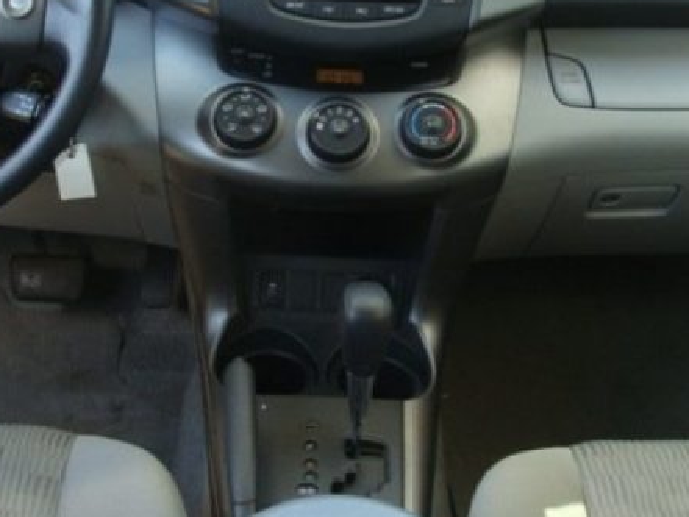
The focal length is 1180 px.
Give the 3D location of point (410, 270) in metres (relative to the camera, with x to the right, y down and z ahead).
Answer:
(0.10, 0.02, 1.77)

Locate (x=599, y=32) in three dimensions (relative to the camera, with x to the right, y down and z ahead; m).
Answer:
(0.36, -0.32, 1.66)

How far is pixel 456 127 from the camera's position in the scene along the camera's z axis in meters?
1.56

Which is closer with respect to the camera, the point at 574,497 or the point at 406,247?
the point at 574,497

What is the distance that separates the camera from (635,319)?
235 cm

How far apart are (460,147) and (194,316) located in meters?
0.51

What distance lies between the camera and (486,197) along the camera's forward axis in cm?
167

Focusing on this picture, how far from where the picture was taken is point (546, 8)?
5.23 ft

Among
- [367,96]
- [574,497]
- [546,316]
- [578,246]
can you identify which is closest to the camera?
[574,497]

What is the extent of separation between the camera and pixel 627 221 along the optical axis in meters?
1.84

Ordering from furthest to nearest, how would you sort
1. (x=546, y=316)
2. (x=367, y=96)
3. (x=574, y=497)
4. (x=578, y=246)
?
(x=546, y=316)
(x=578, y=246)
(x=367, y=96)
(x=574, y=497)

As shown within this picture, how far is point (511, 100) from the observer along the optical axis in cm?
162

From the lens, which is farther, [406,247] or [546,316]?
[546,316]

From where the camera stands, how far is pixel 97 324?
2225mm

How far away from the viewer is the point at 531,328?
7.57ft

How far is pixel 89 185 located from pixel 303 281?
42 cm

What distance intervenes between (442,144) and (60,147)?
20.3 inches

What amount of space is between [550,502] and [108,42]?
70 cm

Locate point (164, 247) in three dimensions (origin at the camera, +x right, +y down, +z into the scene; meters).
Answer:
(-0.33, -0.02, 2.14)

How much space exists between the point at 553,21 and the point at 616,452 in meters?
0.60

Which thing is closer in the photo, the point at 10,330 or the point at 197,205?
the point at 197,205

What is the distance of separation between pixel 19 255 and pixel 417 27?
3.40 feet

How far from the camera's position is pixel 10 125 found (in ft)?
4.95
